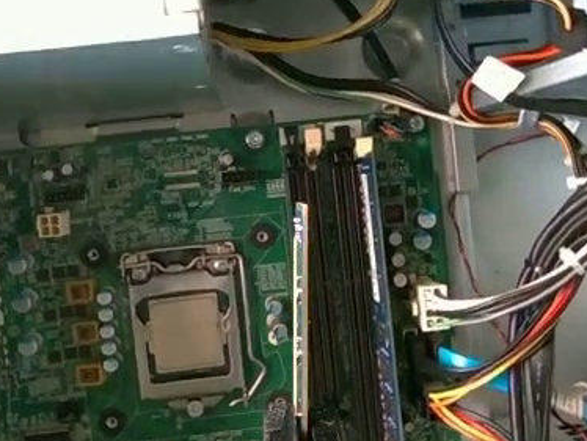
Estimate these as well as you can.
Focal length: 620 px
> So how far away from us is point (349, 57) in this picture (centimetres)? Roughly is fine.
29cm.
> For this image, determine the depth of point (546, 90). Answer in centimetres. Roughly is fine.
21cm.
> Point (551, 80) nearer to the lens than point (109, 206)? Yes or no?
Yes.
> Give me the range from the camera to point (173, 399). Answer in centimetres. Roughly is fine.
28cm.
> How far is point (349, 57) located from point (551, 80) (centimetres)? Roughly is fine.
11cm.
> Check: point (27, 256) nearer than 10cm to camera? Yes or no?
No.
